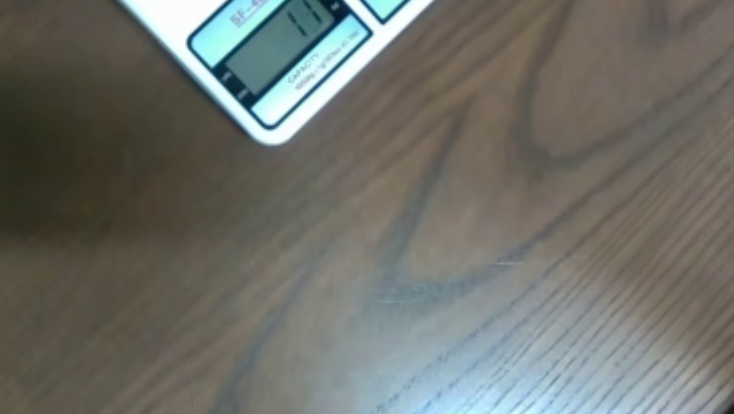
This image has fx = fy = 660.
distance camera the point at (378, 307)
(1) 443mm
(2) 312mm
-> (2)
Estimate depth: the point at (7, 285).
(1) 182mm
(2) 289mm
(3) 725mm
(4) 457mm
-> (2)
What distance is there between the point at (378, 307) and the point at (670, 223)?
(1) 34mm
(2) 325mm
(3) 153mm
(4) 72mm
-> (3)
